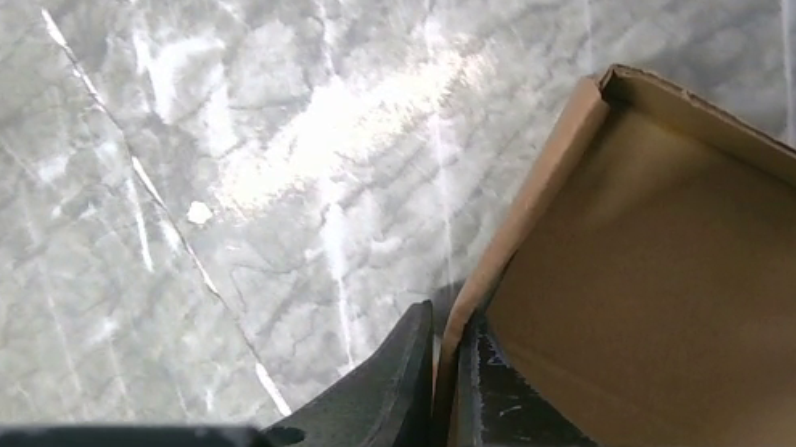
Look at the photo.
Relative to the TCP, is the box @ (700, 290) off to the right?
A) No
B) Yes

B

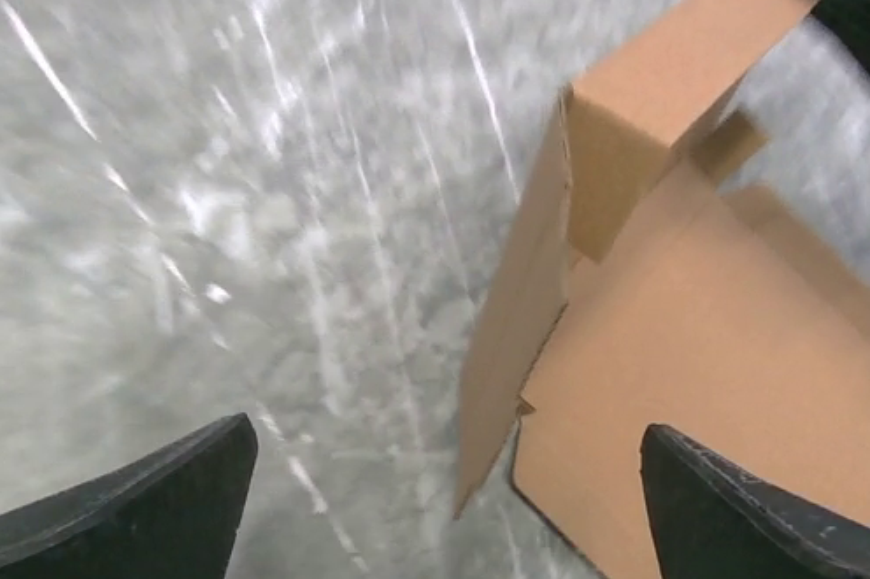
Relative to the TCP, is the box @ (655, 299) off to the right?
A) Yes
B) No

A

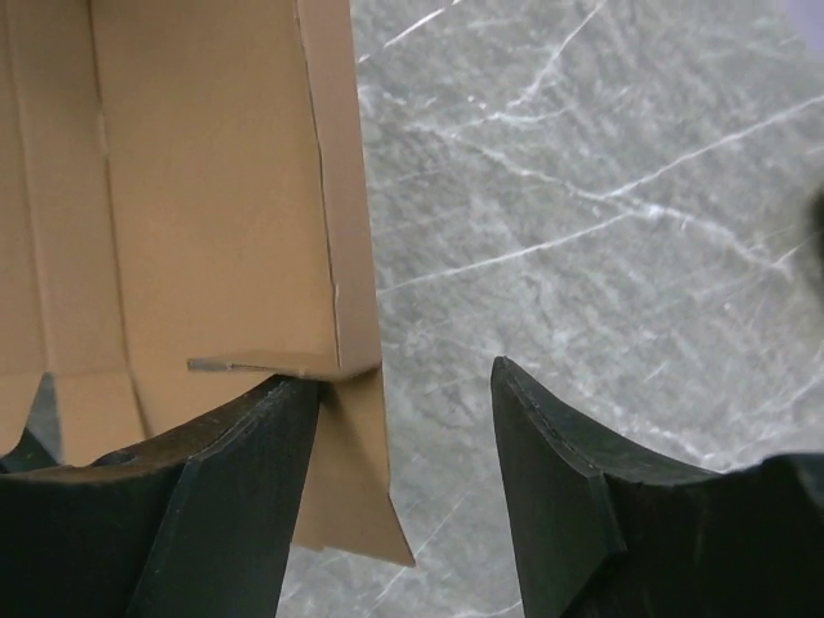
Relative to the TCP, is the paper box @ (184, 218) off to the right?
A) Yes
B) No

B

